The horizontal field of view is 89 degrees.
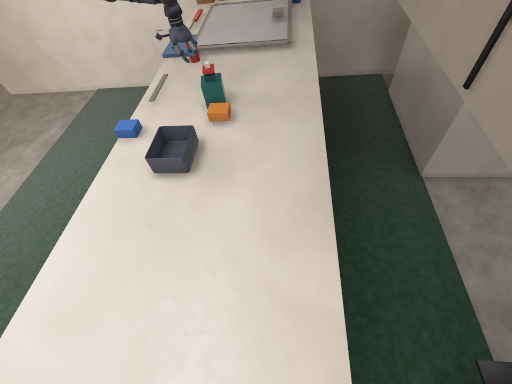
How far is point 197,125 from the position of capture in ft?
4.17

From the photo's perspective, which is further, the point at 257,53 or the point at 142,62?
the point at 142,62

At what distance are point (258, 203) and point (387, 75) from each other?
290.1 cm

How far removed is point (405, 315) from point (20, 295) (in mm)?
2522

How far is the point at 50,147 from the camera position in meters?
2.85

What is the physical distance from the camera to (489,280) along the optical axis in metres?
1.58

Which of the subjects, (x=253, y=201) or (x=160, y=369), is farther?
(x=253, y=201)

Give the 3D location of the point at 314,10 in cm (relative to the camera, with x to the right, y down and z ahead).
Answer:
(57.6, -178.8, 257.4)

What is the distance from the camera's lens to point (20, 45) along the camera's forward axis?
10.200 feet

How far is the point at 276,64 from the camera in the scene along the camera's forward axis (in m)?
1.55

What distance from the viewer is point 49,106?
3.38m

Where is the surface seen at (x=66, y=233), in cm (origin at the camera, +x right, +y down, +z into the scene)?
(-69.7, 15.3, 96.1)

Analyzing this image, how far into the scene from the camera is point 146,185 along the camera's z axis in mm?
1065

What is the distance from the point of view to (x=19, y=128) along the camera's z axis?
3140 mm

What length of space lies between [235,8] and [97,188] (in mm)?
1835

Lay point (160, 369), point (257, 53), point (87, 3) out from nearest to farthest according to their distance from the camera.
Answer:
1. point (160, 369)
2. point (257, 53)
3. point (87, 3)

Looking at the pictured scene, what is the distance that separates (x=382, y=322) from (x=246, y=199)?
1.17 m

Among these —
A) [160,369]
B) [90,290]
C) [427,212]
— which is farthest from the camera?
[427,212]

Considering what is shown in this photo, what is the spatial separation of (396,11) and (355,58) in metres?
0.53

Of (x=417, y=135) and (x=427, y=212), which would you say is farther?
(x=417, y=135)

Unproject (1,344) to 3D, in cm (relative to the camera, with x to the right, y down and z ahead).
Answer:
(-72.8, 43.6, 74.8)

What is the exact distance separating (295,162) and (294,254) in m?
0.40

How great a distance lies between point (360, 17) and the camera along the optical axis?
2589 millimetres
